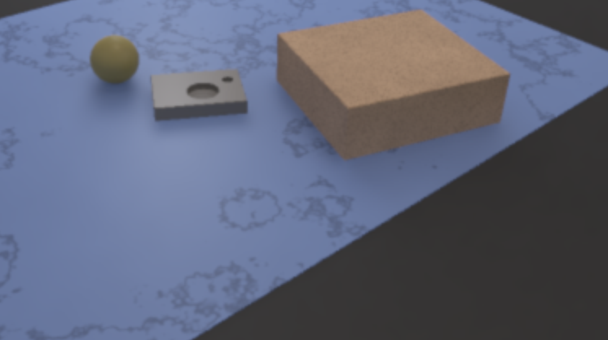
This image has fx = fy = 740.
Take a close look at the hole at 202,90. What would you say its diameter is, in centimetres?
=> 2.6
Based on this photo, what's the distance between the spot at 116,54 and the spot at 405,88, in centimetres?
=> 23.0
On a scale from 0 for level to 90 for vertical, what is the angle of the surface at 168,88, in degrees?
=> 0
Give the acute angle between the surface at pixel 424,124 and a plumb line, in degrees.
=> 0
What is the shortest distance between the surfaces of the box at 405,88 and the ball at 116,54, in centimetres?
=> 11.3
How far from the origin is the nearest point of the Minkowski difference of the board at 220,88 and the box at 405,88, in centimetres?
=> 3.2
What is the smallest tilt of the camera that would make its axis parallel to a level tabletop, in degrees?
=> 37
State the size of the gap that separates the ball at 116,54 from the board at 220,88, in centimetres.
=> 1.3
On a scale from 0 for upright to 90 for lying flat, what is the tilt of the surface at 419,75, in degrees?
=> 90
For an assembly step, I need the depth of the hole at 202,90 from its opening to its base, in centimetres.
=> 0.6
